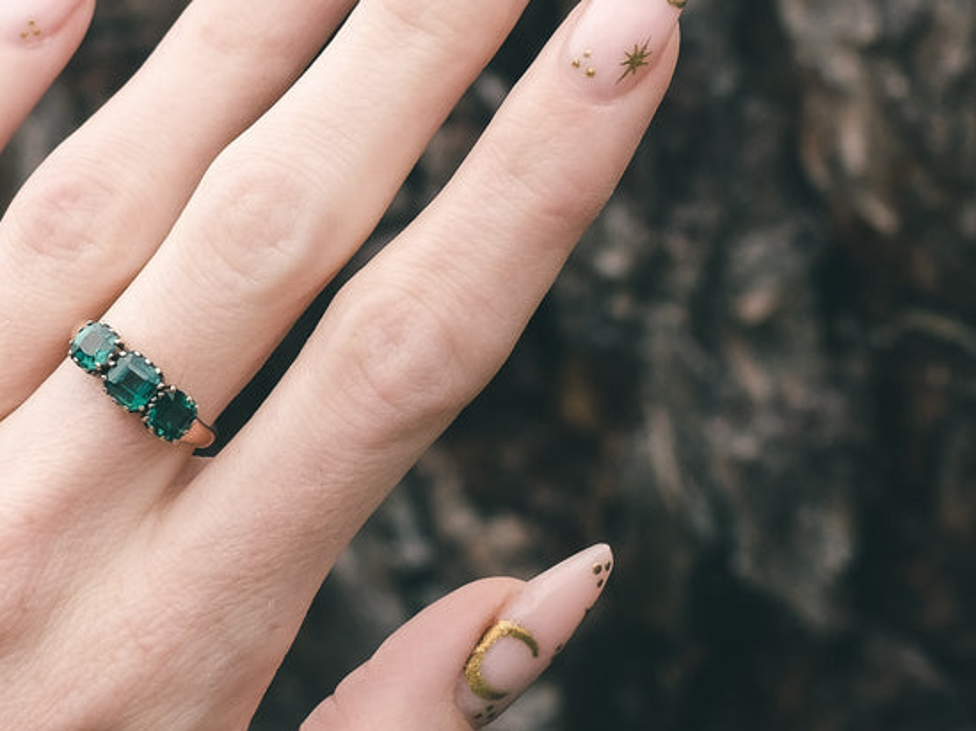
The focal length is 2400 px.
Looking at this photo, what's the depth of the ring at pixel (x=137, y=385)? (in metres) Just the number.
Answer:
0.274
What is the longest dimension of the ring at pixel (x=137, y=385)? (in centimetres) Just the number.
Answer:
2.0
